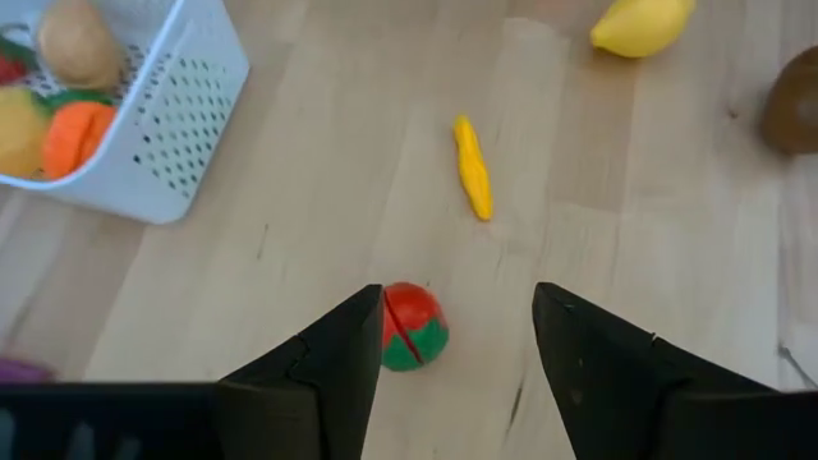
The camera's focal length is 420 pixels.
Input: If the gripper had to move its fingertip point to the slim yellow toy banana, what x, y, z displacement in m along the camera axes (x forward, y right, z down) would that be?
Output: (0.139, 0.026, -0.059)
